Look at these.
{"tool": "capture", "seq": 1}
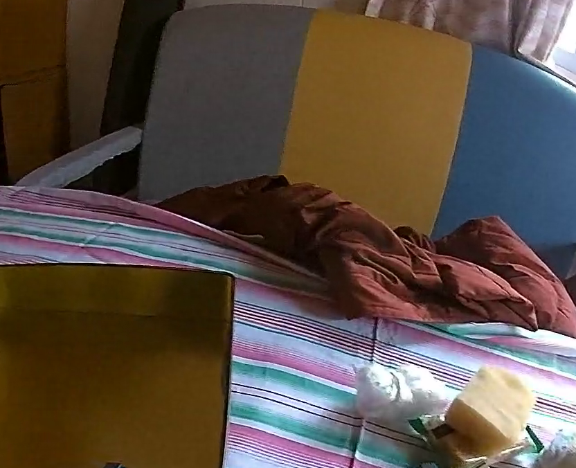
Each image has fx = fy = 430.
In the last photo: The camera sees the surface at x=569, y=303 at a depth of 60.8 cm.
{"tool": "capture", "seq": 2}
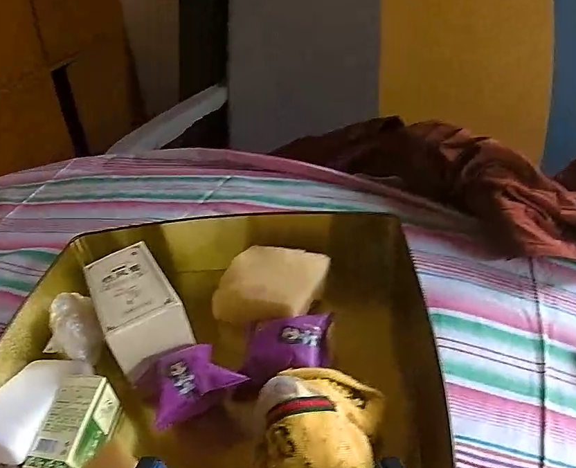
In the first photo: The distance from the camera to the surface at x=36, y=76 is 117.8 cm.
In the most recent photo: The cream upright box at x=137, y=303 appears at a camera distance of 25.3 cm.
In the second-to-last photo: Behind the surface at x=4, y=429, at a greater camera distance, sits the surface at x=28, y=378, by 4.7 cm.
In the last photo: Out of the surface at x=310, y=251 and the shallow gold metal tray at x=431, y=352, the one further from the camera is the surface at x=310, y=251.
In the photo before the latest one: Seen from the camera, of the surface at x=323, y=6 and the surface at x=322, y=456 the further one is the surface at x=323, y=6.
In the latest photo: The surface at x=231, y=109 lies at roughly 106.2 cm from the camera.
